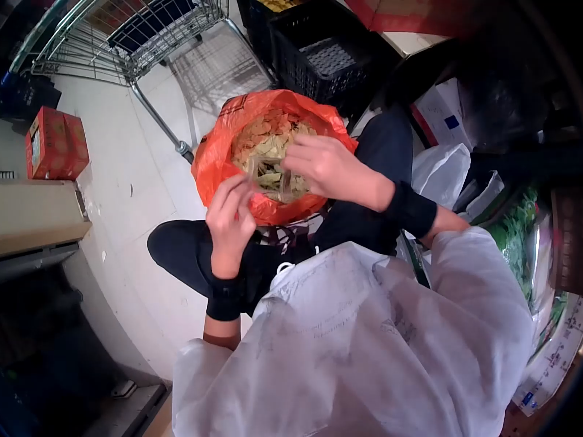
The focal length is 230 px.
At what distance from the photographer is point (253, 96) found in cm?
49.7

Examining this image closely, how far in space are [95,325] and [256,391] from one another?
6.136 ft

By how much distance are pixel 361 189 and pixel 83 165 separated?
1689mm

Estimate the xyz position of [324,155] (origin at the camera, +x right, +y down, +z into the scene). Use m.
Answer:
(0.044, -0.082, 0.282)

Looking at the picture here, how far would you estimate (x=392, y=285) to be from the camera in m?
0.32

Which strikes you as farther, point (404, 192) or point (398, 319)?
point (404, 192)

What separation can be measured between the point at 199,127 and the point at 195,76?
0.35m

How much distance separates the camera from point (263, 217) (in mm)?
659

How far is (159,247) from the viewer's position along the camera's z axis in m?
0.50

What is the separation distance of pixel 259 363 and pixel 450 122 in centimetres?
98.6

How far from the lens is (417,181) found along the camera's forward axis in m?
0.59

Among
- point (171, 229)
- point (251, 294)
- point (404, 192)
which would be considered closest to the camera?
point (404, 192)

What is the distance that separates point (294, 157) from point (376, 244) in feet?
1.08

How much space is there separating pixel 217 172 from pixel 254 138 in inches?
7.60

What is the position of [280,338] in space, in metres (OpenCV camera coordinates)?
(-0.013, 0.177, 0.297)

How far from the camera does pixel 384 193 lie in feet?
1.04

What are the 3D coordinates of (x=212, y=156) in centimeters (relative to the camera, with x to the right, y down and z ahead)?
(-20.7, -16.5, 55.2)

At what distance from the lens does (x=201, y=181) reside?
1.816ft

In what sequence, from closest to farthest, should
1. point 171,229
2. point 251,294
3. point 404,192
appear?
point 404,192 < point 251,294 < point 171,229

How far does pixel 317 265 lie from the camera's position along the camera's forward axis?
1.376 feet

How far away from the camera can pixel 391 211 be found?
1.115ft

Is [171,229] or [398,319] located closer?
[398,319]
